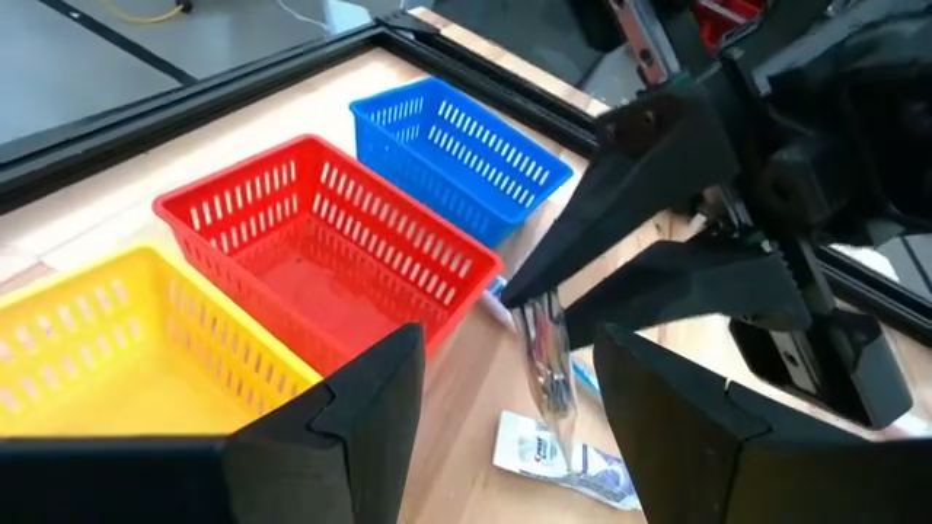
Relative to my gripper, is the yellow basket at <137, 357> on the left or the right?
left
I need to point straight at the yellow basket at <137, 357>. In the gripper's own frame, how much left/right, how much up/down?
0.17 m left / 0.06 m down
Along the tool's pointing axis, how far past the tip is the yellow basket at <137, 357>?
roughly 0.10 m
